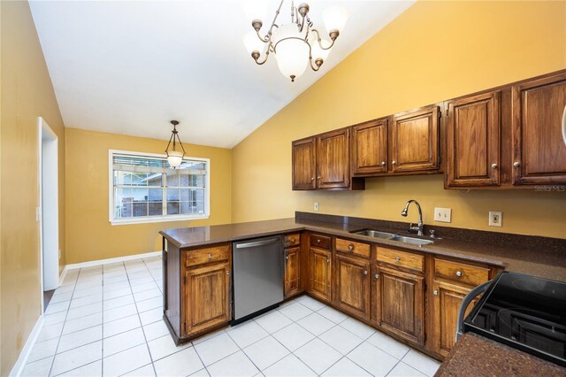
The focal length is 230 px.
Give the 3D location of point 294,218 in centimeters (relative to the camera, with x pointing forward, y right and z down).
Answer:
(374, 18, 48)

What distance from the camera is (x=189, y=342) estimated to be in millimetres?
2068

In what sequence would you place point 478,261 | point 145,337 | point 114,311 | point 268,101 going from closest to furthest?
1. point 478,261
2. point 145,337
3. point 114,311
4. point 268,101

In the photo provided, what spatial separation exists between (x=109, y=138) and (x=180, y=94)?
1928 mm

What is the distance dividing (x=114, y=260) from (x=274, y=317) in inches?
138

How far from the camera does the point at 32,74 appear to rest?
7.14 ft

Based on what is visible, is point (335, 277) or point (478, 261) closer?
point (478, 261)

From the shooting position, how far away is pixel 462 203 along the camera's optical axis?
2.11m

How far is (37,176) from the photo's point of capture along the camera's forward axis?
234cm

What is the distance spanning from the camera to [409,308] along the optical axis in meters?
1.94

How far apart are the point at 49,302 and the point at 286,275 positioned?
2878 millimetres

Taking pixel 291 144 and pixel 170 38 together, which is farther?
pixel 291 144

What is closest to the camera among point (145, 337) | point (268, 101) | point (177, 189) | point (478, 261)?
point (478, 261)

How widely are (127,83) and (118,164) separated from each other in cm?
189

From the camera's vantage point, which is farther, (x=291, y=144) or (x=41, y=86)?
(x=291, y=144)

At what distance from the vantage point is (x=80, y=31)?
90.4 inches

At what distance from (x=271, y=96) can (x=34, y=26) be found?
2.64 m

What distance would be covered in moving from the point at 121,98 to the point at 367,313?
4166 mm

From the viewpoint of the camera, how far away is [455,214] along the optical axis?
215cm

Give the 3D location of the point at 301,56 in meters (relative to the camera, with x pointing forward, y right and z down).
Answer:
(1.54, 0.12, -0.88)

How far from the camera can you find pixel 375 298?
7.12 feet

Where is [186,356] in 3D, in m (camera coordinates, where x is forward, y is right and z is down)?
(1.91, -0.79, 1.37)

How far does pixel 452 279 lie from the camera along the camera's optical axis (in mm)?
1708
